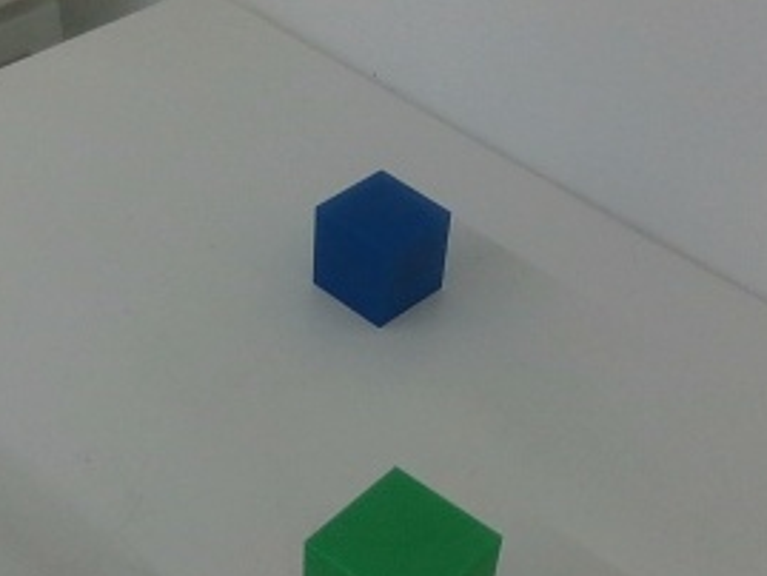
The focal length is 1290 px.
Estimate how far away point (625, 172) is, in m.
0.728
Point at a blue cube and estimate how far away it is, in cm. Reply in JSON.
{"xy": [383, 223], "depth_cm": 64.3}
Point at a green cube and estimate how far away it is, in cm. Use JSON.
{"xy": [400, 560], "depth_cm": 43.9}
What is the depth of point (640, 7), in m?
0.667
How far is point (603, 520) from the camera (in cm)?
59.3
